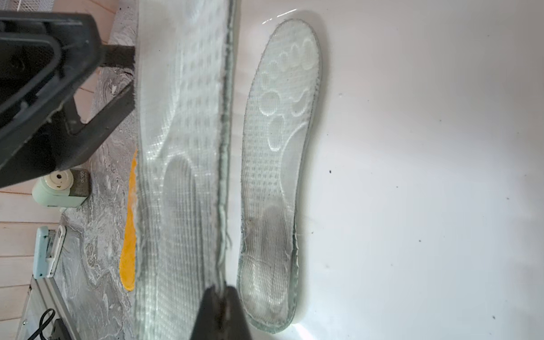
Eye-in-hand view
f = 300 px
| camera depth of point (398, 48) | 23.8 cm |
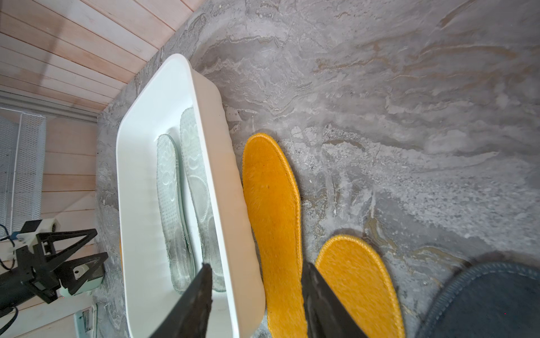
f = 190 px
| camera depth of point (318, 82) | 20.7 cm |
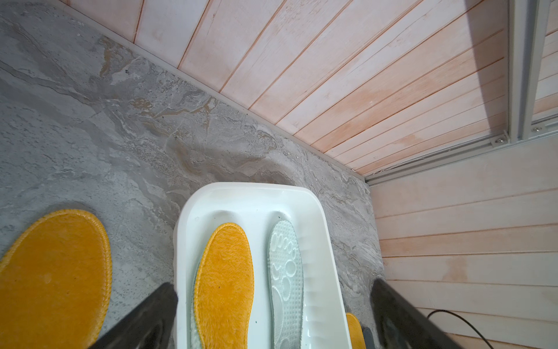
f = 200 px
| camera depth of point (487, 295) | 48.8 cm |
